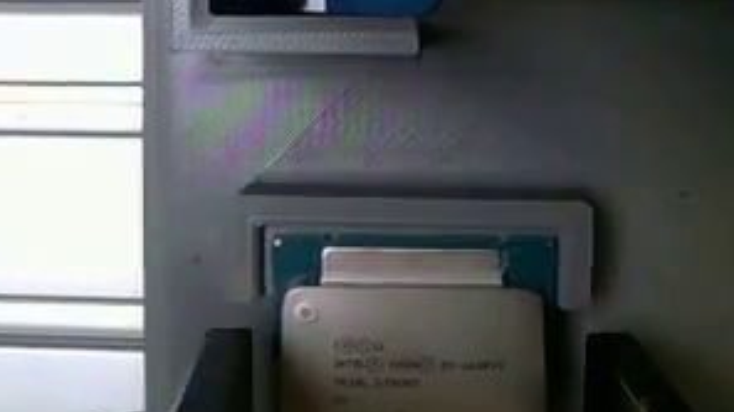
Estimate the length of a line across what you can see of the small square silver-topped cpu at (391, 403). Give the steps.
True size ~ 4.0 cm
Endpoints: (282, 403), (544, 403)
Size in the image = 544 - 282 = 262 px
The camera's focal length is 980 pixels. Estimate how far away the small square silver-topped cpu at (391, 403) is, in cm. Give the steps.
Distance = focal length * true size / size in the image = 980 * 4.0 / 262 = 15.0 cm
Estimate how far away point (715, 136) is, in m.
0.159
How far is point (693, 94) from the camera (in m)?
0.159
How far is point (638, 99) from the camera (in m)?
0.160
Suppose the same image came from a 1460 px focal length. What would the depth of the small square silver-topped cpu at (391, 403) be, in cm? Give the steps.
Distance = focal length * true size / size in the image = 1460 * 4.0 / 262 = 22.3 cm
